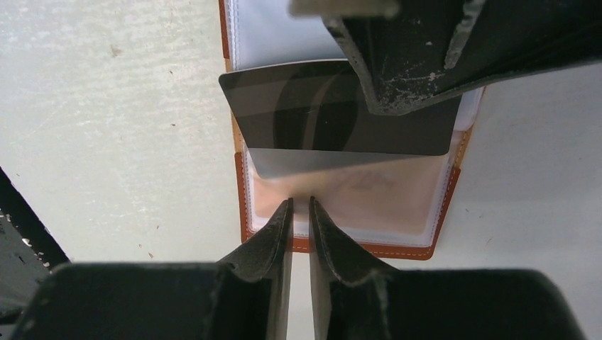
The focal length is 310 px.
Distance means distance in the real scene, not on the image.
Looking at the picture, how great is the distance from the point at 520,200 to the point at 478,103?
6.1 cm

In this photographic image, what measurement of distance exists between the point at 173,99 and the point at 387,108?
91 millimetres

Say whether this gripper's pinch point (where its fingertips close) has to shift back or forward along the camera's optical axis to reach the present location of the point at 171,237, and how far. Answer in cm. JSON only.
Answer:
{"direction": "forward", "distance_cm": 2.7}

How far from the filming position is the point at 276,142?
133mm

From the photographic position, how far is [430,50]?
7.4 centimetres

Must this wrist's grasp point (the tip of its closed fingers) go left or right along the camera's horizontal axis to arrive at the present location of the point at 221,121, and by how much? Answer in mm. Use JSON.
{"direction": "left", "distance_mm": 35}

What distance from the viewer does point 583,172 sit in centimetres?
14.1

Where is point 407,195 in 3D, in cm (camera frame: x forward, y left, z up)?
(15.1, -5.1, -1.2)

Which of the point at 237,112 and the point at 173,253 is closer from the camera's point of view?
the point at 237,112

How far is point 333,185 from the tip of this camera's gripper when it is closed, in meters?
0.018

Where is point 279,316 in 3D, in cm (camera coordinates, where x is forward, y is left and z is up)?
(6.7, 0.5, -3.2)

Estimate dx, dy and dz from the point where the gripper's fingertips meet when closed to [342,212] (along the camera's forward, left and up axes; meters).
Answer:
(0.009, -0.022, -0.005)

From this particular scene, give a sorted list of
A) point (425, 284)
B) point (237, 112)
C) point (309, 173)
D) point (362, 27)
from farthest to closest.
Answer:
point (309, 173) > point (237, 112) > point (362, 27) > point (425, 284)

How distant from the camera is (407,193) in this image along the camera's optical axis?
0.150 meters

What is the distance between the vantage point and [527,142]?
135 millimetres

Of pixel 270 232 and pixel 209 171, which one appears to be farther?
pixel 209 171

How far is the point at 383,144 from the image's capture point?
131 mm

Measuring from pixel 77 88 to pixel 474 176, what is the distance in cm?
18.6

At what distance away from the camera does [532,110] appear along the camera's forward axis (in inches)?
5.02

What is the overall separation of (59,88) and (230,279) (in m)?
0.147

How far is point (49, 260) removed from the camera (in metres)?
0.190

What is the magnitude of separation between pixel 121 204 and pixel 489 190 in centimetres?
19.1

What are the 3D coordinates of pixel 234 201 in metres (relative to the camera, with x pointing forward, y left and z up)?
(0.160, 0.036, -0.016)

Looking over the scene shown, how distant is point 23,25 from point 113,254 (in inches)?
5.05

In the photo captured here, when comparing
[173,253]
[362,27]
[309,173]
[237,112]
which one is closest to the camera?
[362,27]

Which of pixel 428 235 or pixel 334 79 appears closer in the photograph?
pixel 334 79

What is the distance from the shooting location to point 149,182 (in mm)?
157
